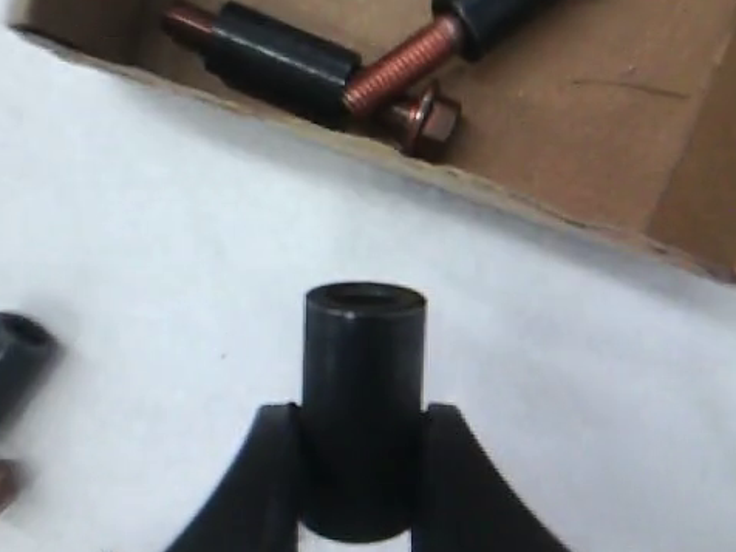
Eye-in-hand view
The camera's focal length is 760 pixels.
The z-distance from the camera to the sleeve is 4.2 in.
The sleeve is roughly 0.7 in across.
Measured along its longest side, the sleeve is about 1.5 in.
